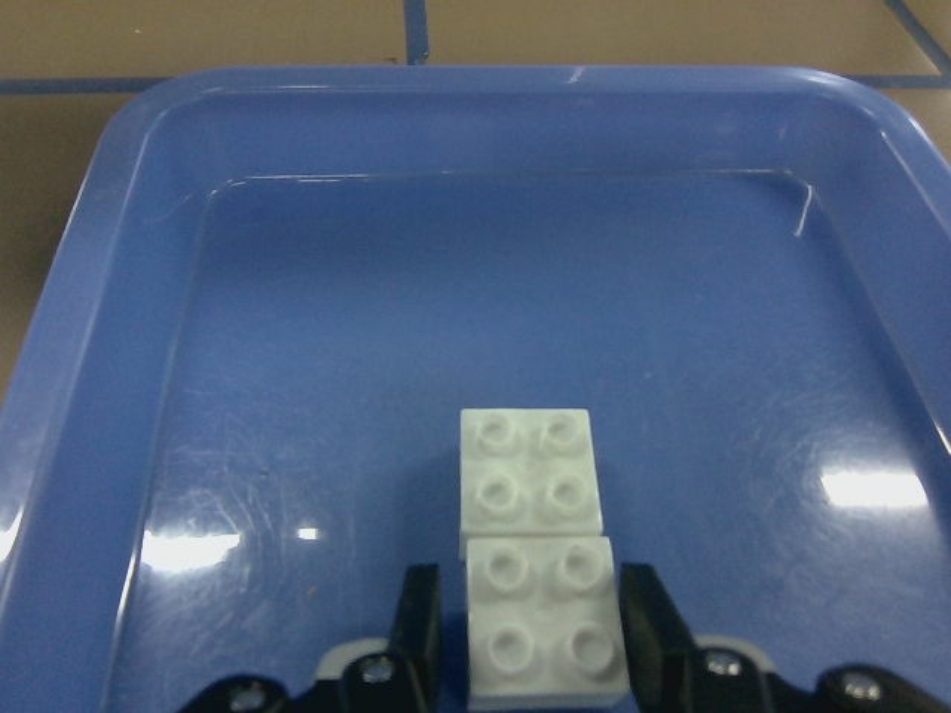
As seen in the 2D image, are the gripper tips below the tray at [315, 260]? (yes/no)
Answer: yes
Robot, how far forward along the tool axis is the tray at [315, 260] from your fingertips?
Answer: 7.3cm
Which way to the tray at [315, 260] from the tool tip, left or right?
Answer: left
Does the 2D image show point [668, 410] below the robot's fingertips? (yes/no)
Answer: no
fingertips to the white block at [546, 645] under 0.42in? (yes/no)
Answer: no
